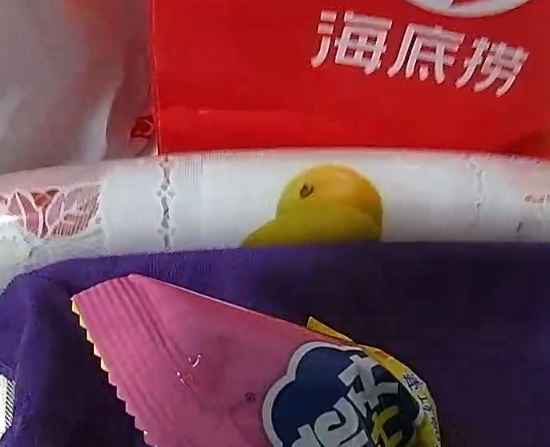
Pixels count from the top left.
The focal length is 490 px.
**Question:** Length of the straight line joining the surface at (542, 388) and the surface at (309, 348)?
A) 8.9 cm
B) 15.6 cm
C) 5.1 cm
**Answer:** B

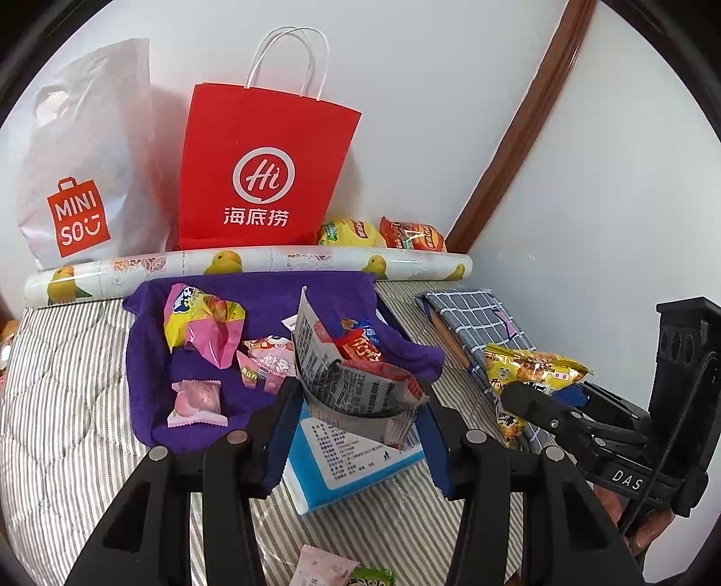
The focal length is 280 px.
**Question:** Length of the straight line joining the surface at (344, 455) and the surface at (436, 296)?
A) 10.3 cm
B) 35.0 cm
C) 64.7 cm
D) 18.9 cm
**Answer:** B

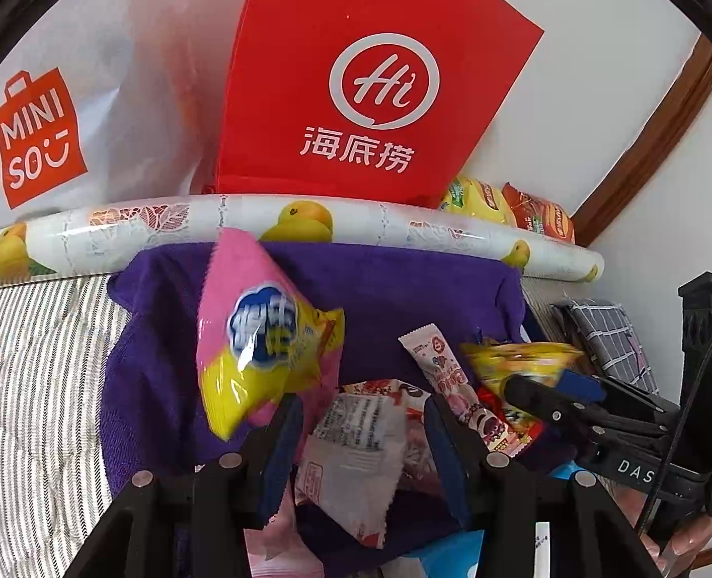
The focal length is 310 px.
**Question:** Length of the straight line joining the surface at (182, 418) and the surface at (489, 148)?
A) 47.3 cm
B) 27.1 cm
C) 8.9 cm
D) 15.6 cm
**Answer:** A

